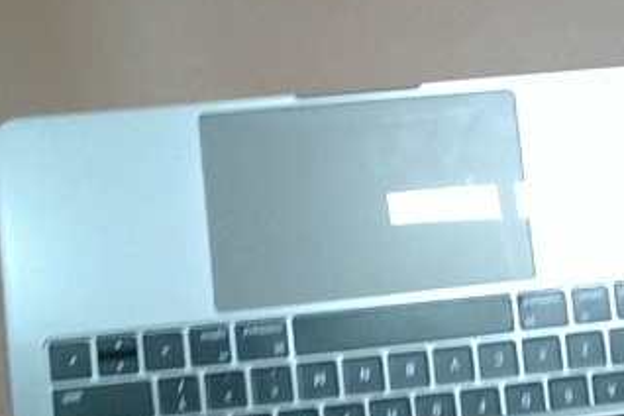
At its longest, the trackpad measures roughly 13.3cm.
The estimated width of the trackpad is 8.3cm.
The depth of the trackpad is 32.3cm.
